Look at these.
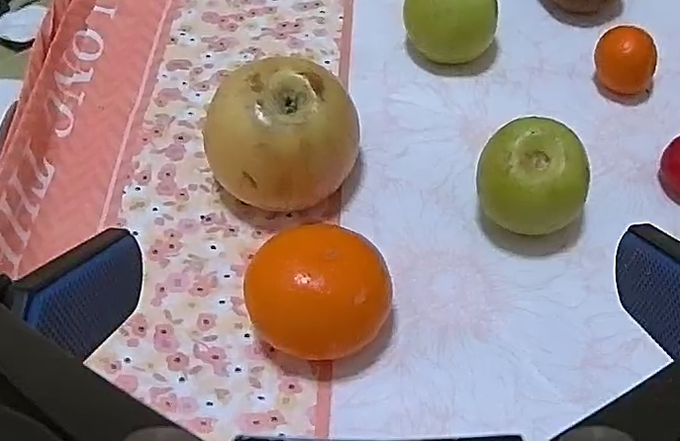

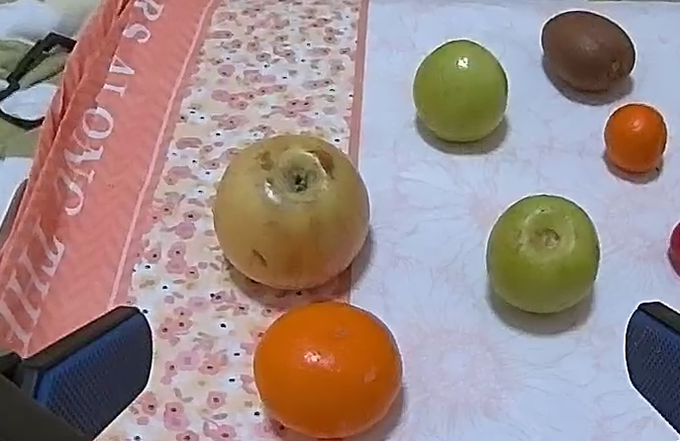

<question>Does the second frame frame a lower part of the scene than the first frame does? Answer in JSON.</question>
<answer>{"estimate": "no"}</answer>
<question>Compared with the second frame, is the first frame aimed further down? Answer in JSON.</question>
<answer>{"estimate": "yes"}</answer>
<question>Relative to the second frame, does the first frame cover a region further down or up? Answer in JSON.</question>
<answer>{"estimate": "down"}</answer>
